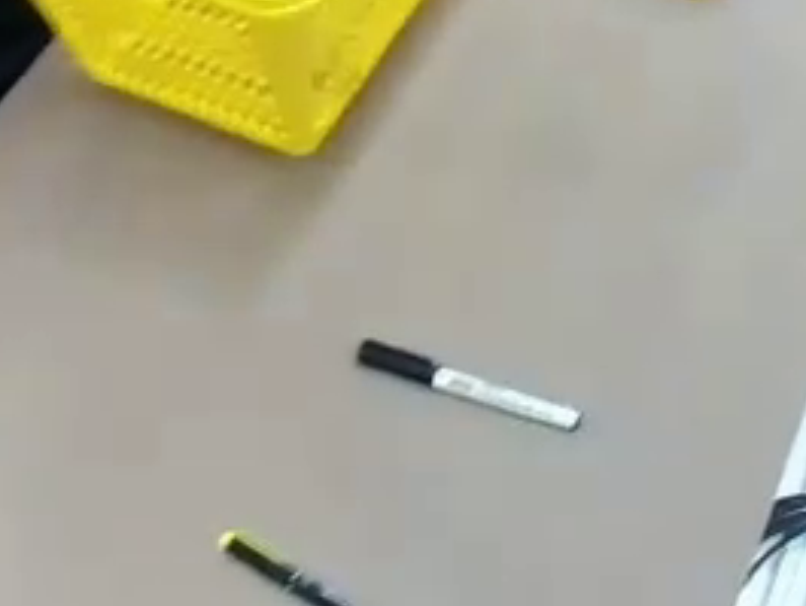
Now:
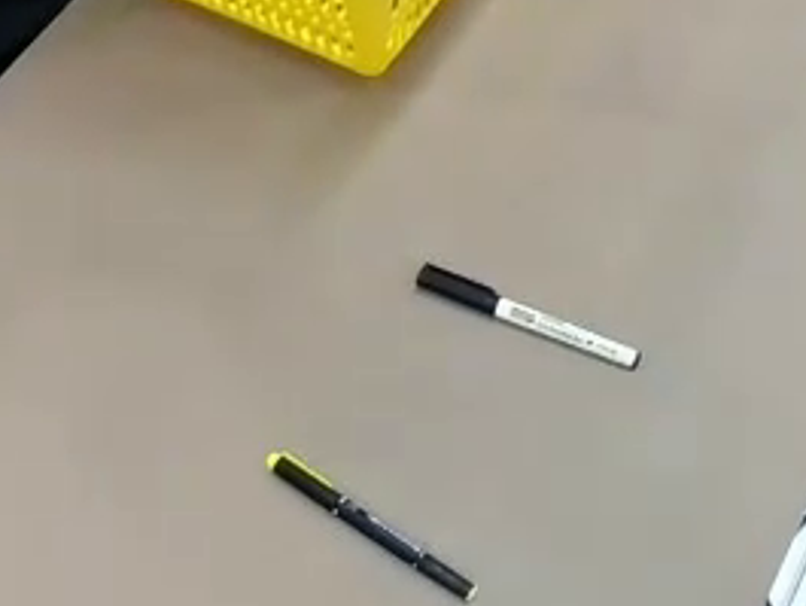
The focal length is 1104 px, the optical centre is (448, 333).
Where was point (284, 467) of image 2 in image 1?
[237, 546]
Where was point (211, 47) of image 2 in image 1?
[145, 134]
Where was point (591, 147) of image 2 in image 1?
[522, 213]
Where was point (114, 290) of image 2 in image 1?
[62, 381]
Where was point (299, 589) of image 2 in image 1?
out of view
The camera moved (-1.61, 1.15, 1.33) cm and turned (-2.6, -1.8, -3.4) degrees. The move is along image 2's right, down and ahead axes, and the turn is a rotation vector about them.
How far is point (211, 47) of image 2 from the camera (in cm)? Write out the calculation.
Same point in image 1: (145, 134)
Lens distortion: too large to triangulate
Depth by eye ≈ 72.8 cm
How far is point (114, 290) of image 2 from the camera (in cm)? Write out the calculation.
Same point in image 1: (62, 381)
Lens distortion: too large to triangulate
Depth by eye ≈ 64.7 cm
